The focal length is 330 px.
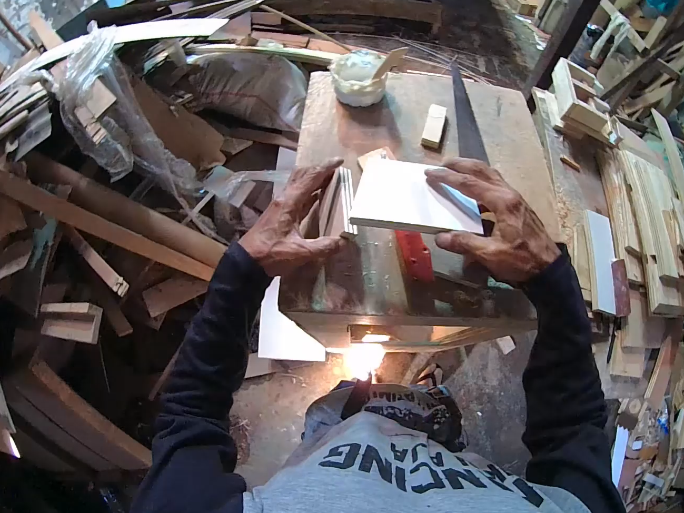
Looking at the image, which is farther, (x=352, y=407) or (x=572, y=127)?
(x=572, y=127)

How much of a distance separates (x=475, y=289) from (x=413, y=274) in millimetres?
87

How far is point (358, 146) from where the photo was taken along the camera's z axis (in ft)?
1.487

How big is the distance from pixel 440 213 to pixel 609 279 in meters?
0.413

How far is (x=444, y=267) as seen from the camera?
0.375 m

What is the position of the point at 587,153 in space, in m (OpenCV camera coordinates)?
(0.534, -0.239, 0.535)

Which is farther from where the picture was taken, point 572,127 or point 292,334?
point 292,334

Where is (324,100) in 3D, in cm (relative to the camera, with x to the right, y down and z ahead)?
(-2.9, -25.8, 49.1)

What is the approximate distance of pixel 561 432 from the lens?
9.42 inches

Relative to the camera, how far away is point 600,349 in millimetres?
419

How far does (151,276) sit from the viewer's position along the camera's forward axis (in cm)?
117.8

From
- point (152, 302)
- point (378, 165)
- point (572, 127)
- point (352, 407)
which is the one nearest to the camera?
point (378, 165)

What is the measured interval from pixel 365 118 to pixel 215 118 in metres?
1.294

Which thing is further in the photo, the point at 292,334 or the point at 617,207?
the point at 292,334

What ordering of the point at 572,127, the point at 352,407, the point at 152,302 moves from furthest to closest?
the point at 152,302 > the point at 572,127 > the point at 352,407

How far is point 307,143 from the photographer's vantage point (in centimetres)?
46.2

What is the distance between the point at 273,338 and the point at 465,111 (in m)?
1.017

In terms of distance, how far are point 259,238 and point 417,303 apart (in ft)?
0.638

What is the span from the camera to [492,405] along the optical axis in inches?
47.28

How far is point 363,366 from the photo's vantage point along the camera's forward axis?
1279mm

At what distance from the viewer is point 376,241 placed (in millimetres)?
403

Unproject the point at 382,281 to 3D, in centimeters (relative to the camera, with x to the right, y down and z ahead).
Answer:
(4.9, 3.0, 38.7)

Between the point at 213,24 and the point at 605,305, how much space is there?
120.0cm
